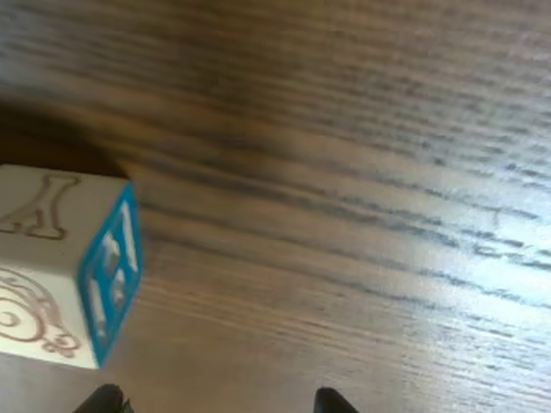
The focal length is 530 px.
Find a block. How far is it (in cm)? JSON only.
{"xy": [35, 255], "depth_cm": 9.8}
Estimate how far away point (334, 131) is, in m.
0.10
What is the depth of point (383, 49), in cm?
8.8
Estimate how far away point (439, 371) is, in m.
0.13
